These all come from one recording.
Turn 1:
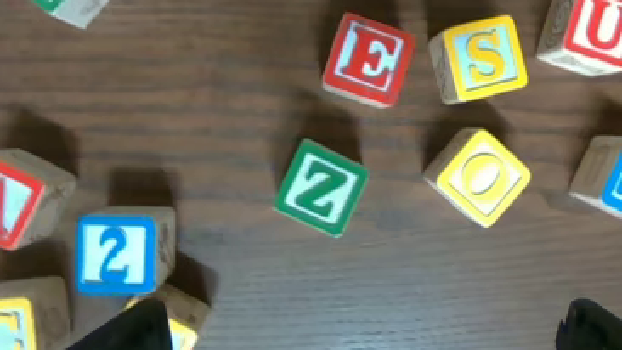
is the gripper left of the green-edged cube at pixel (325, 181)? no
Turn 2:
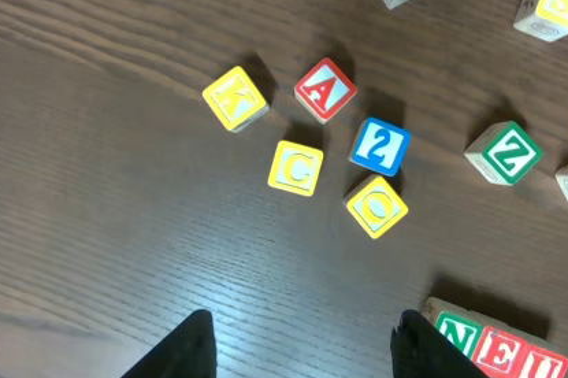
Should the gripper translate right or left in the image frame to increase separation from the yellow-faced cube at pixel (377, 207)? left
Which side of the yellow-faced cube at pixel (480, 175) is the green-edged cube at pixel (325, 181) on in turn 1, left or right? left
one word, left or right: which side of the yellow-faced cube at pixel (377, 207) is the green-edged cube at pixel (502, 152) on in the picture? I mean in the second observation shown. right
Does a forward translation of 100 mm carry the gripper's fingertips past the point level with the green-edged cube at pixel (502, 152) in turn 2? no
